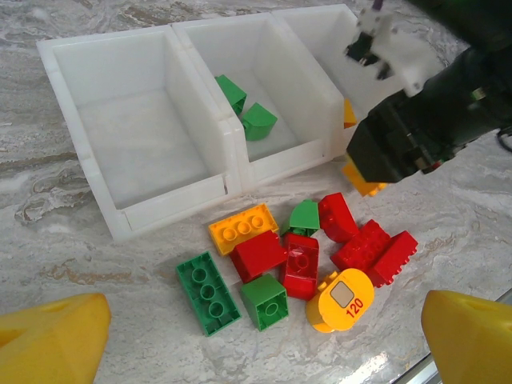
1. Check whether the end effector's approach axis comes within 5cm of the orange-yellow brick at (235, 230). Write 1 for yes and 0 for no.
0
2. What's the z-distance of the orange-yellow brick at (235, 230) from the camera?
about 30.9cm
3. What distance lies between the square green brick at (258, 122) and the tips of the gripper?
about 27.4cm
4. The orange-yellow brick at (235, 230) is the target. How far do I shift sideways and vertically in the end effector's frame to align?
left by 2.7cm; down by 9.5cm
